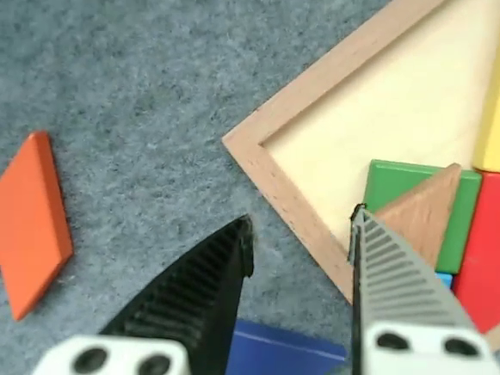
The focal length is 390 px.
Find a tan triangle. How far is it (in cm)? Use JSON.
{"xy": [422, 207], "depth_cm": 12.0}
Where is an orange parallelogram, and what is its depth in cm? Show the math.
Position in the image: (33, 221)
Endpoints: (36, 132), (36, 303)
Size in the image = 303 − 132 = 171 px
Physical size ≈ 6.8 cm
Depth = focal length × physical size ÷ size in the image = 390 × 6.8 ÷ 171 = 15.5 cm
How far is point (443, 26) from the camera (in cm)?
12.7
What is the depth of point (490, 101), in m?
0.13
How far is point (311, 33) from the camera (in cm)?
13.3
